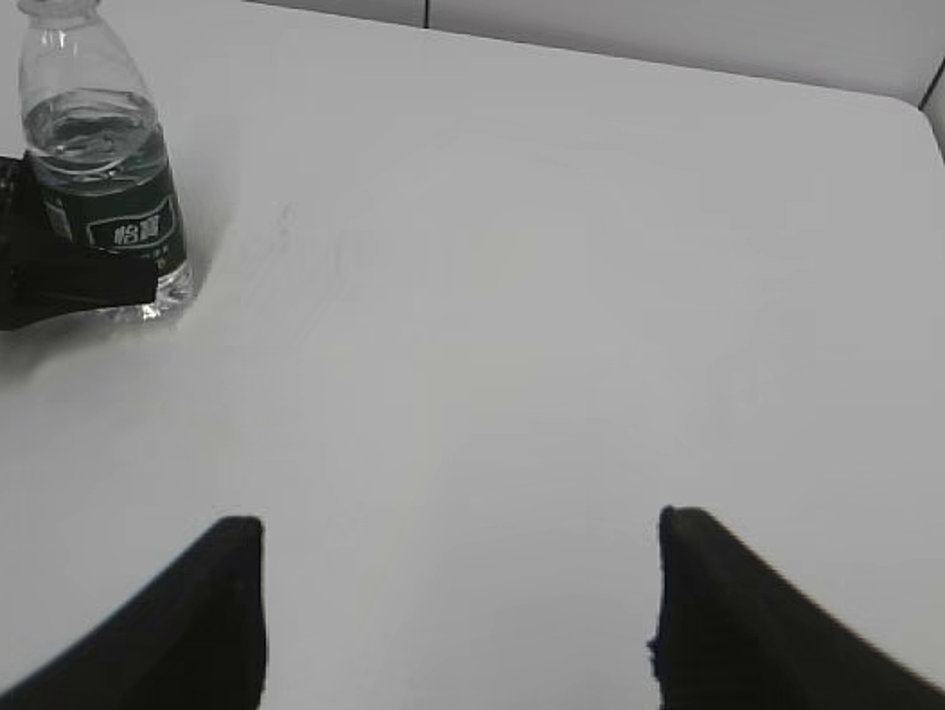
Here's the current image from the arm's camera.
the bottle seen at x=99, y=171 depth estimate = 38.5 centimeters.
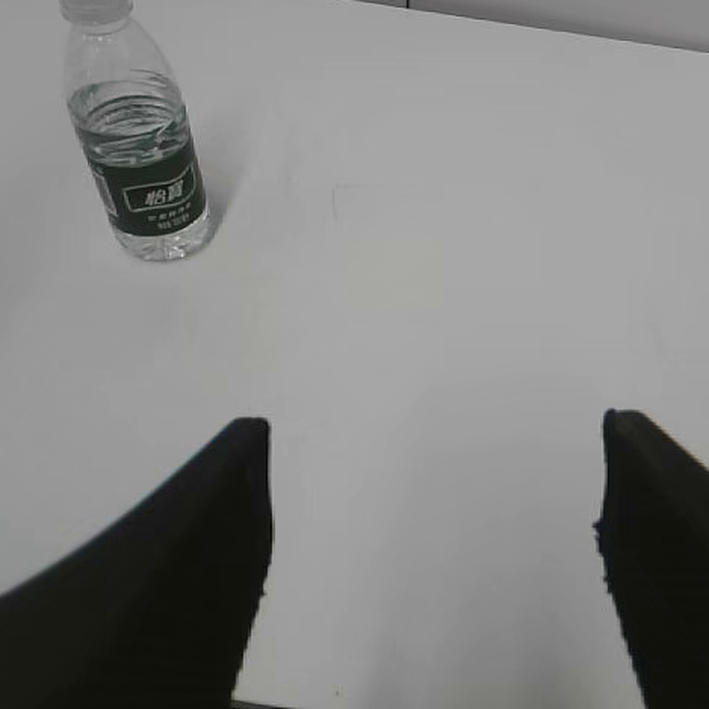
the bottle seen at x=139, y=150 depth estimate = 39.1 centimeters.
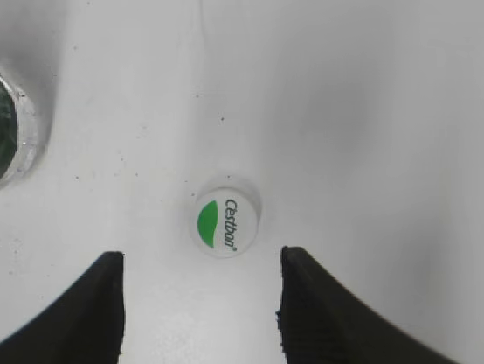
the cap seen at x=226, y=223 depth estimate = 18.7 centimeters.
